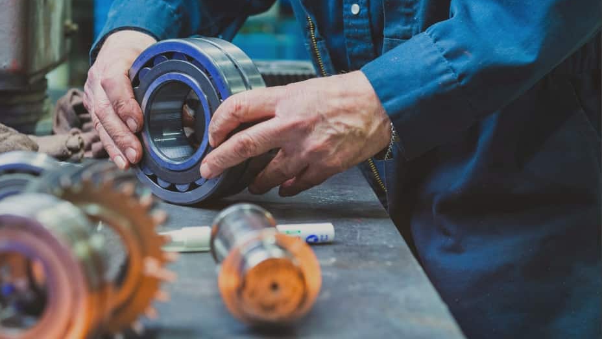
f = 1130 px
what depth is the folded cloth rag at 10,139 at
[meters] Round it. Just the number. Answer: 1.16
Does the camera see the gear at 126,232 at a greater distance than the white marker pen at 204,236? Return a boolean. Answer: False
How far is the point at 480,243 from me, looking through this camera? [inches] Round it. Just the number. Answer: 44
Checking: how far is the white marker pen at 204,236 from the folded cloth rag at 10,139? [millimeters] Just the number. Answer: 322
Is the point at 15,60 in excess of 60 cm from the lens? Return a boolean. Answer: True
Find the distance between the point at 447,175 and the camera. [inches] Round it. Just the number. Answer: 45
